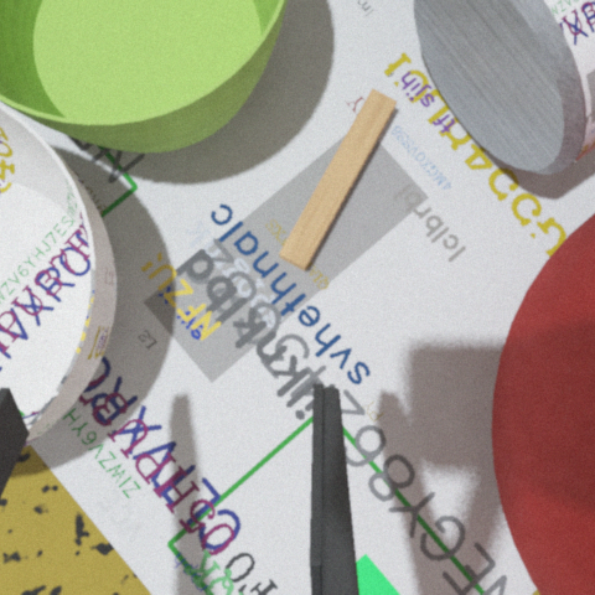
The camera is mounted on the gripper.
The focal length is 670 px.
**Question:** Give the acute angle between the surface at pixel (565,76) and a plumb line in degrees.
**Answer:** 37

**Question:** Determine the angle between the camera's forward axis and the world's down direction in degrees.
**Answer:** 6

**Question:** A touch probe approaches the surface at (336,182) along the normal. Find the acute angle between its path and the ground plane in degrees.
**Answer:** 90

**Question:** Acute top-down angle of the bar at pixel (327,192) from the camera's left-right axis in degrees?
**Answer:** 61

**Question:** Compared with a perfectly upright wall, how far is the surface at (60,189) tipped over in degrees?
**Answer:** 26

